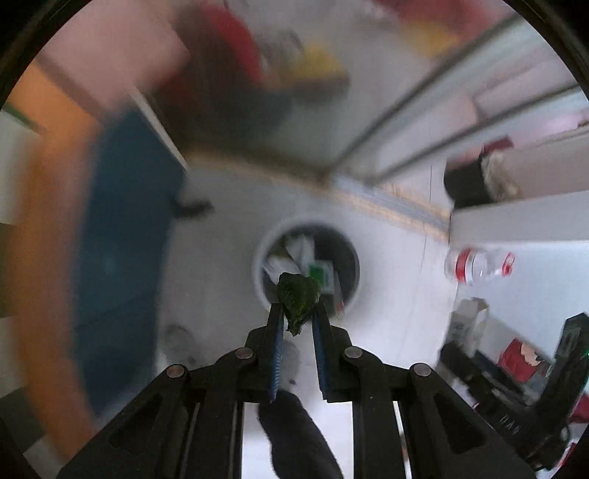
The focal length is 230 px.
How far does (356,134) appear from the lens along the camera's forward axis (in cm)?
44.7

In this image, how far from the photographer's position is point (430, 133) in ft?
1.290

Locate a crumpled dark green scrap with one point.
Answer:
[299, 299]

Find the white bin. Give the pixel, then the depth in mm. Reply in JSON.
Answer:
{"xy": [352, 295], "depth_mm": 524}

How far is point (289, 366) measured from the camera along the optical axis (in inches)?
30.52

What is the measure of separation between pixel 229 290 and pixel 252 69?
642mm

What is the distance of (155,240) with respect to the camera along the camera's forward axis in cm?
47.5

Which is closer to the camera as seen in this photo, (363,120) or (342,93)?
(342,93)

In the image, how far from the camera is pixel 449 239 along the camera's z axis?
0.911 m

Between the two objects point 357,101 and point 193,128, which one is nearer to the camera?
point 357,101

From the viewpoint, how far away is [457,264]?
82.9 centimetres

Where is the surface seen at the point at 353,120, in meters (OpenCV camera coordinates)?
(0.117, -0.266, 0.401)

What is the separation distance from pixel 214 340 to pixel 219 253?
0.309m

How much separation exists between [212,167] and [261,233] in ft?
0.973

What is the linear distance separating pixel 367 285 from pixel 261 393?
2.729ft

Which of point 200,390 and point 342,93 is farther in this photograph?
point 342,93

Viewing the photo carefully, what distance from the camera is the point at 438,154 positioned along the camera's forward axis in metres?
0.440

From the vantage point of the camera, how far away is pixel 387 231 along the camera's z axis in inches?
33.70

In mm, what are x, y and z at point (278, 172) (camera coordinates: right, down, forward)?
(-61, -265, 744)
